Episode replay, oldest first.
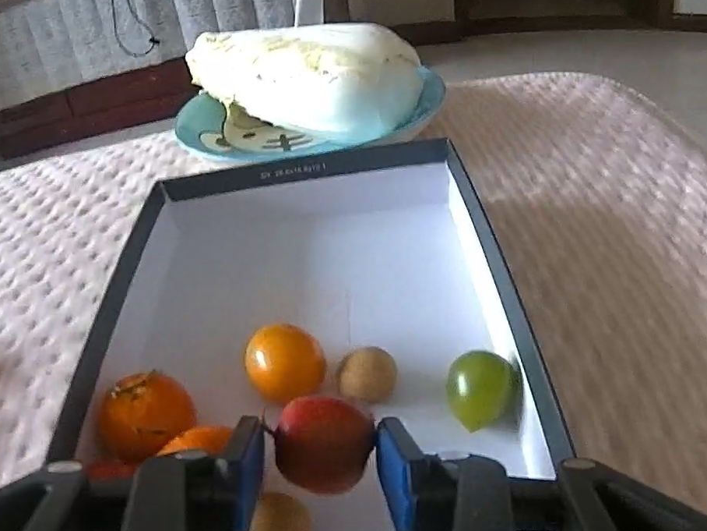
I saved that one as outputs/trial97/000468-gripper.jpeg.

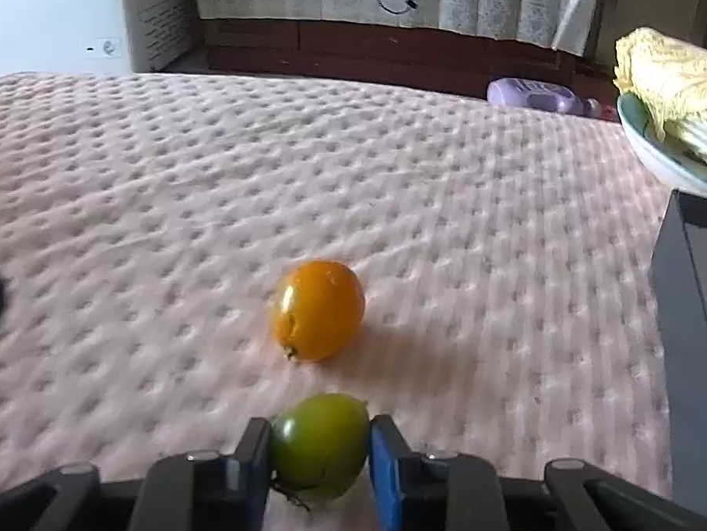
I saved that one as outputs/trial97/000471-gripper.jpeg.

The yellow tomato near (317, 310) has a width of 1.3 inches.
